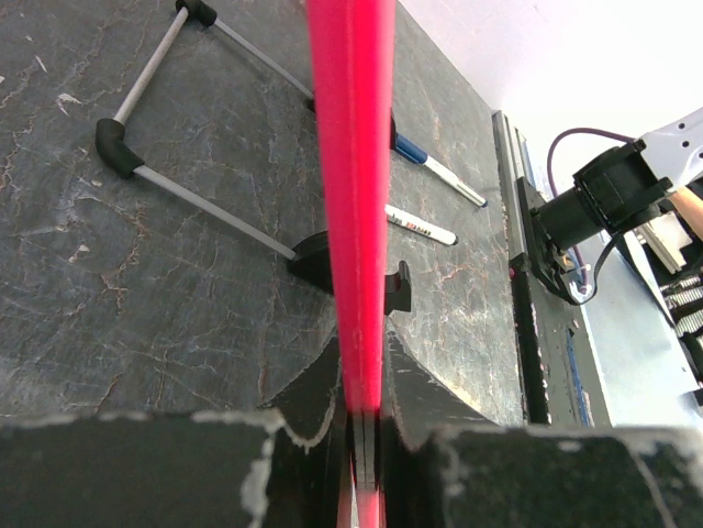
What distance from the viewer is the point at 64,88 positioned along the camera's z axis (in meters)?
0.202

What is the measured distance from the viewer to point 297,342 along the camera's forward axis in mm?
223

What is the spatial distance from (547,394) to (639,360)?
0.365 m

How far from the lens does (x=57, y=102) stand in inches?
7.75

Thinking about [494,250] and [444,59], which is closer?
[494,250]

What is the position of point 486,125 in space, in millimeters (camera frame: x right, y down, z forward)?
(195, -199, 679)

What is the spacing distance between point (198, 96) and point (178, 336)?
14.2cm

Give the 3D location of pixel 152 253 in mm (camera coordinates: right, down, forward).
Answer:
(-79, -4, 193)

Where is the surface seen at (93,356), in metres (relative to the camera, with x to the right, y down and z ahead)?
(-0.084, 0.030, 0.159)

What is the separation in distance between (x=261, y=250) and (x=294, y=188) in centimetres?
5.8

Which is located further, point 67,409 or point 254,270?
point 254,270

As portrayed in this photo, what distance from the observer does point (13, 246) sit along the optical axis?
0.158m

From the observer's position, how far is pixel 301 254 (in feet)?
0.793

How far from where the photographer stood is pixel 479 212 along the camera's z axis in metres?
0.481

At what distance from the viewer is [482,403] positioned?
30.9 cm

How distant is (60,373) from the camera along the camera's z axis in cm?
15.0

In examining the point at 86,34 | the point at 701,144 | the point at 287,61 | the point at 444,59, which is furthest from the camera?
the point at 444,59

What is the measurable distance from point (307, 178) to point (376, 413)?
23.0 cm

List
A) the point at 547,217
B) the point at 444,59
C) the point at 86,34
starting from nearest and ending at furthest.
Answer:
the point at 86,34
the point at 547,217
the point at 444,59

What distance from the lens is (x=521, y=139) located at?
79.8 cm

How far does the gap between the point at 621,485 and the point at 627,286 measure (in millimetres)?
944

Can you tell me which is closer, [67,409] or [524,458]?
[524,458]

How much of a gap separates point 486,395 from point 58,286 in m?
0.258
